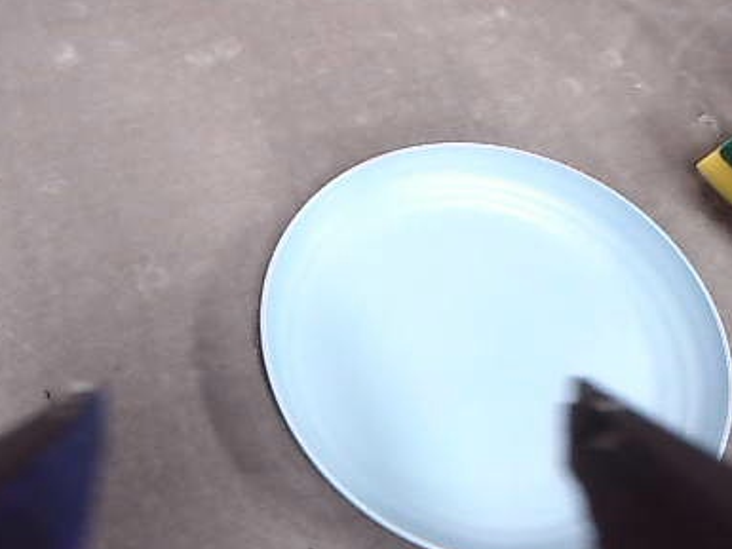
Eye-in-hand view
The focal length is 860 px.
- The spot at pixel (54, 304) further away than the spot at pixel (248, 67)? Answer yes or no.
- no
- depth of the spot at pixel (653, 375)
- 38 centimetres
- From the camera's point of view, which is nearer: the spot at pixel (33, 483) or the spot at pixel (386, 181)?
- the spot at pixel (33, 483)
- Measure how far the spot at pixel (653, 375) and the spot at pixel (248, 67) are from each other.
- 26 centimetres
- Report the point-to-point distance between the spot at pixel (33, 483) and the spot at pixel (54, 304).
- 28 centimetres
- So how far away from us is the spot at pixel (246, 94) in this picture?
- 45 centimetres
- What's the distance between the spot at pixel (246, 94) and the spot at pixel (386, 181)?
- 10 centimetres
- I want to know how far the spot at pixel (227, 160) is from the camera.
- 43 centimetres
